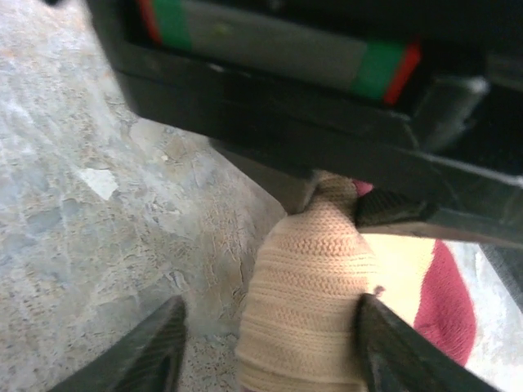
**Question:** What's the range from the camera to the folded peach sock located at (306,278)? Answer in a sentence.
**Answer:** The photo places the folded peach sock located at (306,278) at a depth of 8.7 cm.

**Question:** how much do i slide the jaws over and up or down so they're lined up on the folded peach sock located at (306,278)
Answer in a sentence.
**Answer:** The horizontal and vertical correction to target the folded peach sock located at (306,278) is 0.9 cm right and 1.4 cm up.

